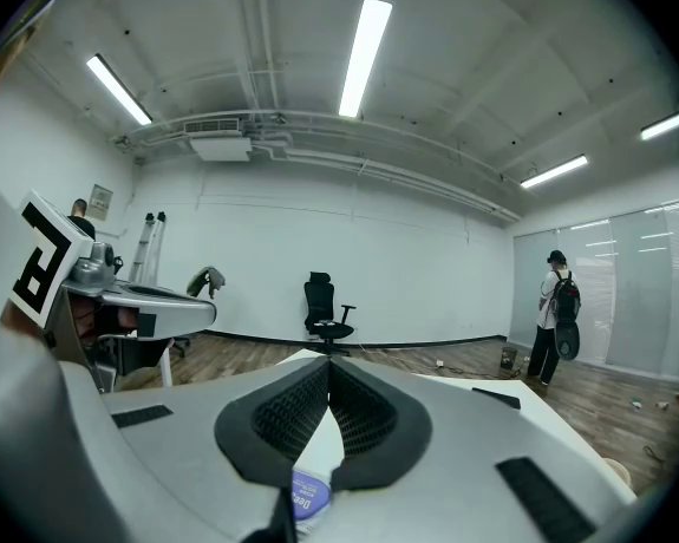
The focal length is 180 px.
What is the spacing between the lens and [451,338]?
3027 millimetres

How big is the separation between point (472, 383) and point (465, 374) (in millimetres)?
2143

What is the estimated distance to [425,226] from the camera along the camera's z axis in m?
2.93

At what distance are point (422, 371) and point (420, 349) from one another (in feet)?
2.55

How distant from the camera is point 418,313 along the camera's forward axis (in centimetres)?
289.6

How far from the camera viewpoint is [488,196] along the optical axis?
2952mm

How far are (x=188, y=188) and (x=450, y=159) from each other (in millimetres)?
4427

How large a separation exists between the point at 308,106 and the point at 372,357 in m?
3.83

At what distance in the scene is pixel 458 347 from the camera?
2.89m

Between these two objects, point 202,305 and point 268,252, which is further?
point 268,252

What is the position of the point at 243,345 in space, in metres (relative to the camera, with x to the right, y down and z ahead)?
(-1.354, 1.063, 2.250)

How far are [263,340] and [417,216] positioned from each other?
10.583 ft

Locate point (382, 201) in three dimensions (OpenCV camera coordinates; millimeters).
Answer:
(710, -1160, 2795)

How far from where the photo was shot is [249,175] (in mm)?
2435

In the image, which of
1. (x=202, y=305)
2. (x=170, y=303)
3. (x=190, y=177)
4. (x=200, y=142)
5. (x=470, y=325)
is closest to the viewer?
(x=170, y=303)

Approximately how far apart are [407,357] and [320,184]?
9.901 ft

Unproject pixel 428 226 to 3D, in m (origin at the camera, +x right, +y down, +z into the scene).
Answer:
(1.576, -0.799, 2.938)

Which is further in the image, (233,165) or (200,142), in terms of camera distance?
(233,165)

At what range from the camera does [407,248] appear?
9.382 ft

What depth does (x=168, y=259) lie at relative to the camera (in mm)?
2192

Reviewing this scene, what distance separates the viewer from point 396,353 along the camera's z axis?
8.636 ft

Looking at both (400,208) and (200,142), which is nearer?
(200,142)

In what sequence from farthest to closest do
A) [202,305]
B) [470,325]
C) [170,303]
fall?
1. [470,325]
2. [202,305]
3. [170,303]
